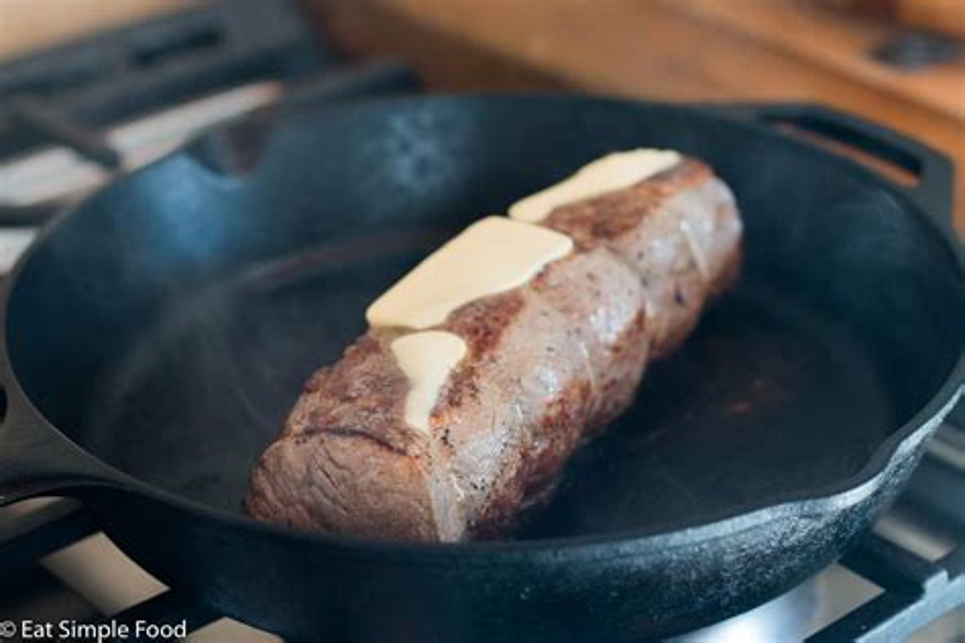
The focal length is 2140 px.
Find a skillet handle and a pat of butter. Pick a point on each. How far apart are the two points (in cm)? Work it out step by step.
Skillet handle: pixel (866, 143), depth ~ 74.5 cm
Pat of butter: pixel (469, 271), depth ~ 66.5 cm
Offset in the image plane ~ 14.6 cm
Depth offset = 74.5 - 66.5 = 8.0 cm
Total distance = sqrt(offset in the image plane**2 + depth offset**2) = sqrt(14.6**2 + 8.0**2) = 16.6 cm
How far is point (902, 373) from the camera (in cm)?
70.2
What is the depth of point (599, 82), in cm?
87.9
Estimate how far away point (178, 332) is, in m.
0.742
